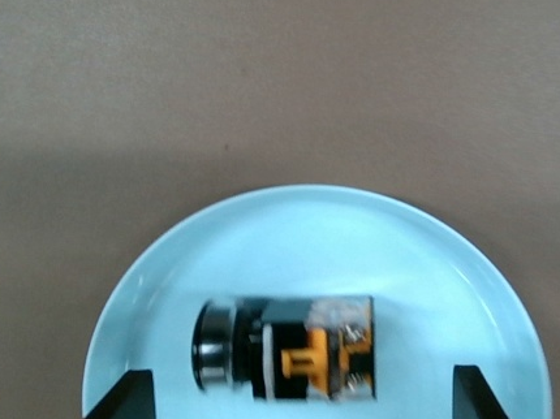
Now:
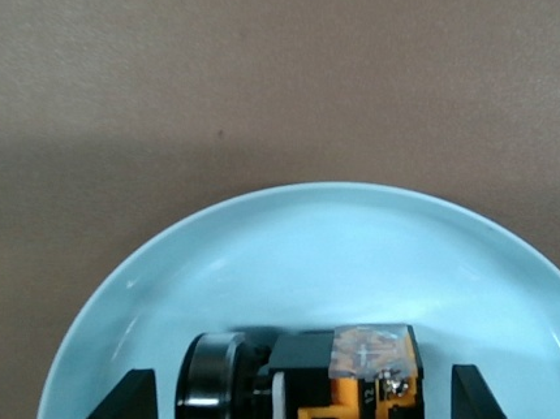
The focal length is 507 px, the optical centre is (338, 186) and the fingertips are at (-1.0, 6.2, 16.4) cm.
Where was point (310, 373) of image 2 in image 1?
[291, 325]
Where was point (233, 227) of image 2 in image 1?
[235, 219]
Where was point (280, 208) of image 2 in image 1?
[271, 205]
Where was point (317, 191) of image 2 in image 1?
[299, 192]
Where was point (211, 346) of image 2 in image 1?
[218, 309]
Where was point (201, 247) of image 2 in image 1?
[209, 235]
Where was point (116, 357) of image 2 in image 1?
[144, 320]
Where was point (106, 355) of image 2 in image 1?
[136, 319]
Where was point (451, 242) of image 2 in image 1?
[404, 233]
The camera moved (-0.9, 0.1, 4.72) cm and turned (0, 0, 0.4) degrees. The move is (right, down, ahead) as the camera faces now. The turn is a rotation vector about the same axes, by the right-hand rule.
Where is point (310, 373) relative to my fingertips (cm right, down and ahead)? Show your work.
Match in image 1: (291, 325)
Lens distortion: small
With the camera's turn undone = (291, 325) rotated by (0, 0, -0.4) degrees = (292, 325)
Disparity in y = 325 - 373 = -48 px
Pixels from centre = 325 - 186 = 139 px
Depth = (focal length * move down - pixels from centre * move ahead) / disparity = (507 * 0.1 - 139 * 4.72) / (-48) = (50.7 - 656.08) / (-48) = -605.38 / (-48) = 12.6 cm
Right of the camera = (x - centre x) * depth / focal length = (310 - 338) * 12.6 / 507 = -0.7 cm
Down from the camera = (y - centre y) * depth / focal length = (373 - 186) * 12.6 / 507 = 4.6 cm
Offset = (right, down, depth) - fingertips = (-0.7, 4.6, 12.6) - (-1.0, 6.2, 16.4) = (0.3, -1.6, -3.8) cm
Between the fingers? no
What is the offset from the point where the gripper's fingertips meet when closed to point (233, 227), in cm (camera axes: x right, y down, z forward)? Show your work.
Match in image 1: (235, 219)
Lens distortion: small
With the camera's turn undone = (235, 219) rotated by (0, 0, -0.4) degrees = (235, 220)
Disparity in y = 220 - 227 = -7 px, too small to triangulate
Depth by eye ≈ 15.6 cm
Right of the camera = (x - centre x) * depth / focal length = (233 - 338) * 15.6 / 507 = -3.2 cm
Down from the camera = (y - centre y) * depth / focal length = (227 - 186) * 15.6 / 507 = 1.3 cm
Offset = (right, down, depth) - fingertips = (-3.2, 1.3, 15.6) - (-1.0, 6.2, 16.4) = (-2.2, -4.9, -0.8) cm
Between the fingers? no
